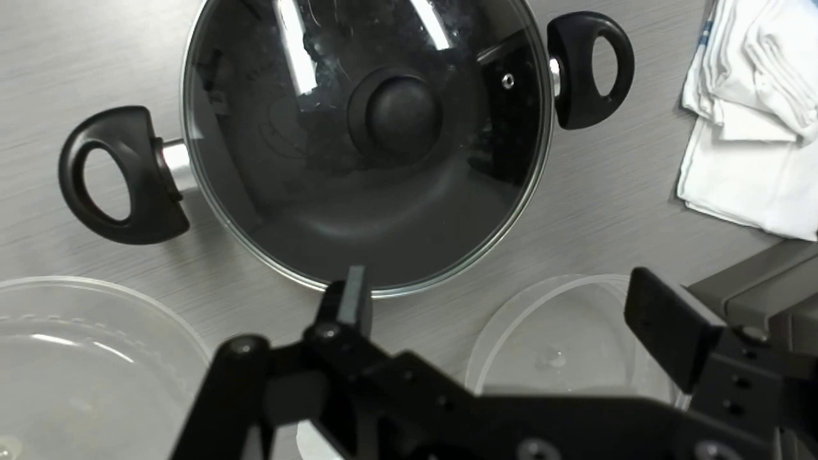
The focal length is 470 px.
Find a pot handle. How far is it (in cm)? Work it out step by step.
Location: (162, 205)
Edges: (94, 115), (139, 244)
Size in the image = sqrt((139 - 94)^2 + (244 - 115)^2) = 137 px
Actual size ≈ 7.7 cm
Depth = focal length * actual size / size in the image = 470 * 7.7 / 137 = 26.4 cm
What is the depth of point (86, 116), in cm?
34.8
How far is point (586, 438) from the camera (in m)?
0.086
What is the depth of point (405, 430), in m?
0.087
